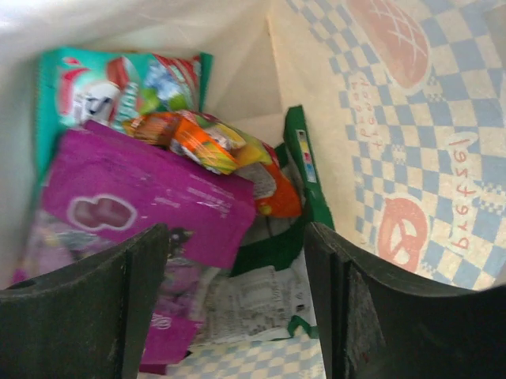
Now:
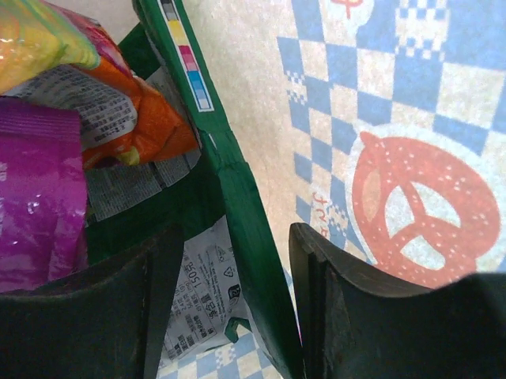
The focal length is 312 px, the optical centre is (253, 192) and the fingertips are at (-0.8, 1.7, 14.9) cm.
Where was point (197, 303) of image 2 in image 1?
[274, 311]
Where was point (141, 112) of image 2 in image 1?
[278, 187]
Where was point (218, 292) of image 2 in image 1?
[290, 306]
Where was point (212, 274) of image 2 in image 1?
[288, 295]
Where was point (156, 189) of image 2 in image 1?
[266, 236]
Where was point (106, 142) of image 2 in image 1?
[257, 199]
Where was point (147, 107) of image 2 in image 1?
[281, 185]
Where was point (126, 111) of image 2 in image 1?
[271, 186]
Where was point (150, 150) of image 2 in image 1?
[277, 208]
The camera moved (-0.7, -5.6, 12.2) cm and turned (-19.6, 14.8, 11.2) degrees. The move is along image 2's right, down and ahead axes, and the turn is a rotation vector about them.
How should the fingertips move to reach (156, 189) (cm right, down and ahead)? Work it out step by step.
Match in image 1: (266, 236)
Lens distortion: small
Without the rotation = (266, 236) rotated by (19.6, -14.8, -11.2) degrees = (182, 133)
Disparity in y = 133 - 189 = -56 px
Pixels from centre = 133 - 192 = -59 px
Depth = (focal length · move down - pixels from centre · move ahead) / disparity = (312 · (-5.6) - (-59) · 12.2) / (-56) = (-1747.2 - (-719.8)) / (-56) = -1027.4 / (-56) = 18.3 cm
Right of the camera = (x - centre x) · depth / focal length = (156 - 253) · 18.3 / 312 = -5.7 cm
Down from the camera = (y - centre y) · depth / focal length = (189 - 192) · 18.3 / 312 = -0.2 cm
From the fingertips = (right, down, depth) - fingertips = (-5.7, -0.2, 18.3) - (-0.8, 1.7, 14.9) = (-4.9, -1.9, 3.4) cm
Between the fingers? no
